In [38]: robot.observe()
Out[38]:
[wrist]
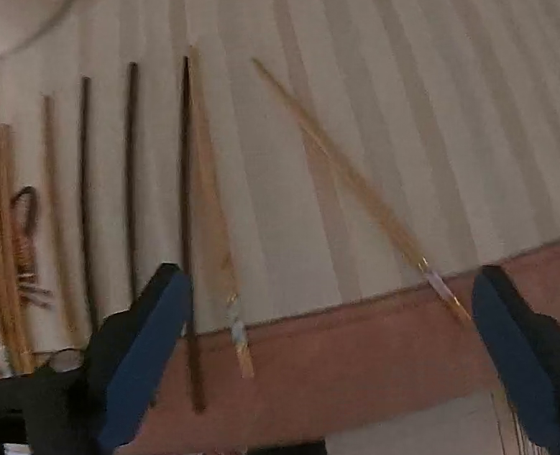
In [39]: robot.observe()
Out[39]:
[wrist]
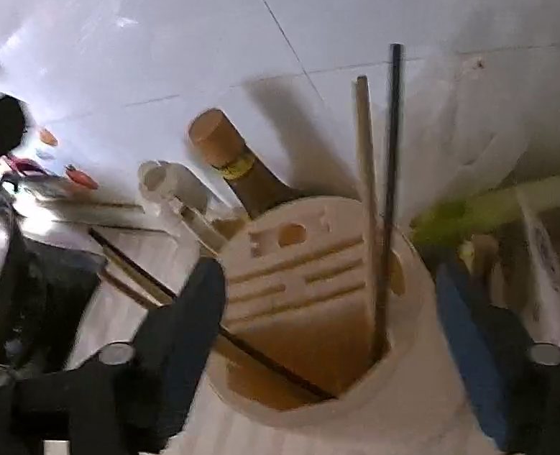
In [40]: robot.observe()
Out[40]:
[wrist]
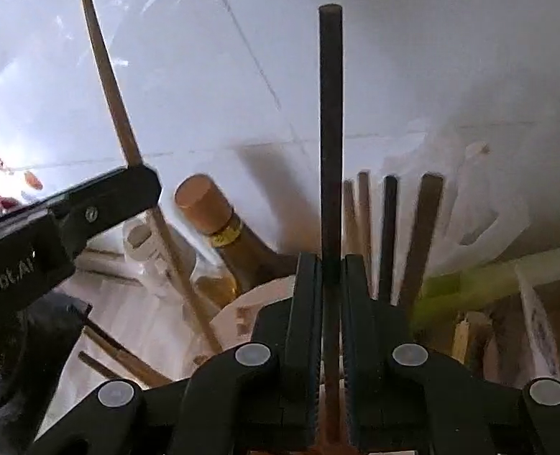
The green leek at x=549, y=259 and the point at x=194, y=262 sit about 316 mm from each other.
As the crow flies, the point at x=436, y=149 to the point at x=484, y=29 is 90 mm.
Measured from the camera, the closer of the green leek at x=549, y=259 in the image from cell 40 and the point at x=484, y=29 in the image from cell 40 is the point at x=484, y=29 in the image from cell 40.
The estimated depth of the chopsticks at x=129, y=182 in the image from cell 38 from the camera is 284 mm.
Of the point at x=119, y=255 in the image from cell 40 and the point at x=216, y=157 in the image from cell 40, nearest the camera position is the point at x=216, y=157 in the image from cell 40.
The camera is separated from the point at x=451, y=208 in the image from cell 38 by 263 mm.
